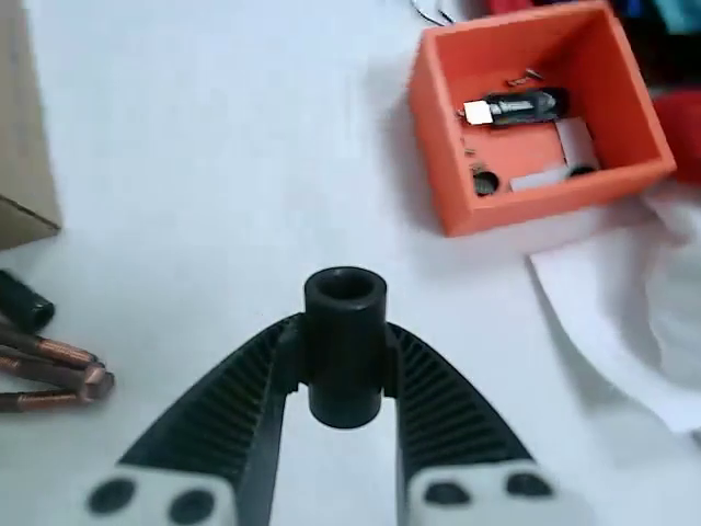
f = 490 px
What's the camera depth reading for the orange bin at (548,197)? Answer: 23.0cm
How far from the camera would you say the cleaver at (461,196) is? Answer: This photo doesn't show any cleaver.
